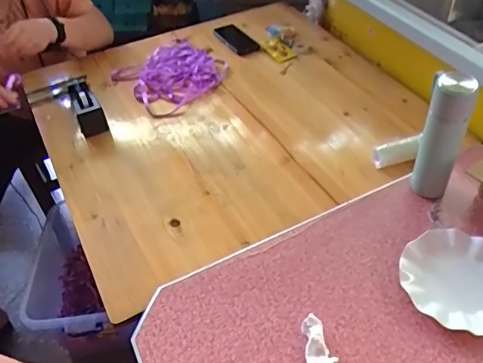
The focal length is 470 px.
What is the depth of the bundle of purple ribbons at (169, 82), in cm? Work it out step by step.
Edge pixels: (110, 76), (227, 64)
Real size ≈ 31.5 cm
Size in the image = sqrt((227 - 110)^2 + (76 - 64)^2) = 118 px
Depth = focal length * real size / size in the image = 470 * 31.5 / 118 = 125.5 cm
